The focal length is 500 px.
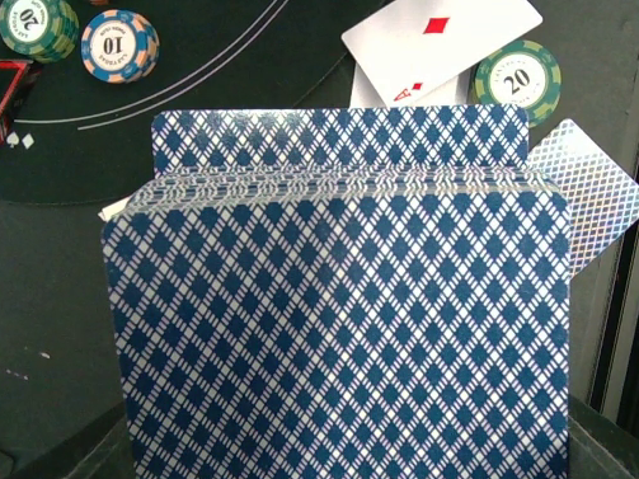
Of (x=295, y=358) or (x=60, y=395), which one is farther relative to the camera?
(x=60, y=395)

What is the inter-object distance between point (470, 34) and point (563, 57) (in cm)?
5.2

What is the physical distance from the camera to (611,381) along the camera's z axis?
26.0 cm

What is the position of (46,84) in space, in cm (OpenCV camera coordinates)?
(-16.6, -9.5, 31.1)

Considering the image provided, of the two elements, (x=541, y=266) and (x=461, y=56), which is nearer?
(x=541, y=266)

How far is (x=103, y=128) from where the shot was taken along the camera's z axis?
11.95 inches

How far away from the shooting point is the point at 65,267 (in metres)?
0.314

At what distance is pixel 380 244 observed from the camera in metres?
0.066

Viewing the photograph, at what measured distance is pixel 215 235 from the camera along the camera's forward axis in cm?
6.6

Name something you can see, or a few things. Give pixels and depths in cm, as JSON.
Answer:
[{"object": "green chip", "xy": [517, 76], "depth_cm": 23.1}]

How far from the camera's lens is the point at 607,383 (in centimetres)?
26.0

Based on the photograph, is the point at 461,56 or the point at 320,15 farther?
the point at 320,15

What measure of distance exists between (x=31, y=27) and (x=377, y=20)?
198mm

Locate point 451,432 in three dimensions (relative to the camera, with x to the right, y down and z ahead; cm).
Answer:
(1.9, 2.7, 7.0)

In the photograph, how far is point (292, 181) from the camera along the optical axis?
0.241ft

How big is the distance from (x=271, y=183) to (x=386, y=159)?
21 millimetres

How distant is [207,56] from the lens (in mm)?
287
